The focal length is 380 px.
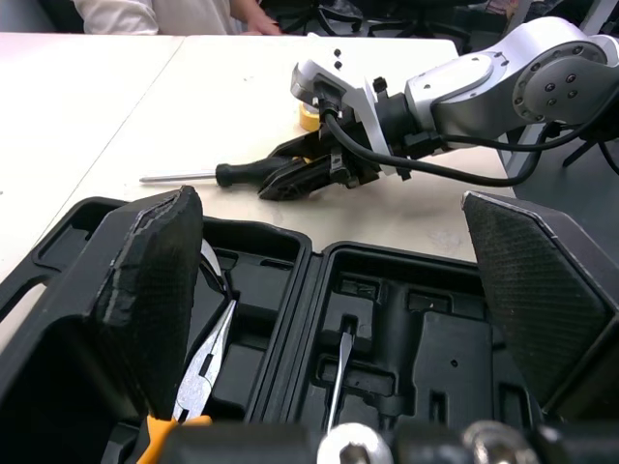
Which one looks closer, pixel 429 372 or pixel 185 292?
pixel 185 292

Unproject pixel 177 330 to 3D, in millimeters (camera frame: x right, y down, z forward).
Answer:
(-26, 20, 76)

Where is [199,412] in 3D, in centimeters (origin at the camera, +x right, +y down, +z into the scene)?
(-5.7, 9.4, 19.6)

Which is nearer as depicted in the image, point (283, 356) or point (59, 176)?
point (283, 356)

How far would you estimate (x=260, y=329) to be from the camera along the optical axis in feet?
0.778

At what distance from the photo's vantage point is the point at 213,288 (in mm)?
255

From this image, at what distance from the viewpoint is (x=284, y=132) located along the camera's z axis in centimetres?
44.2

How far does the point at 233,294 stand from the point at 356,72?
0.174 meters

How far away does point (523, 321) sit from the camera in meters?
0.073

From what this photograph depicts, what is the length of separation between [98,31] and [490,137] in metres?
0.828

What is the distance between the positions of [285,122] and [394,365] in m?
0.330

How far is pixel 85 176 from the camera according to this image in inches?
15.62

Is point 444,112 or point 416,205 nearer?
point 444,112

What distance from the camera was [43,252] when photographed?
0.289 metres

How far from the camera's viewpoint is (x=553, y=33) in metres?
0.236

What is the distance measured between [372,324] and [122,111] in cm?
44.2

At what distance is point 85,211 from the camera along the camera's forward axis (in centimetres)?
32.3

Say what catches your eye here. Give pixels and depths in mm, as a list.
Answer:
- screwdriver (208, 175): 378 mm
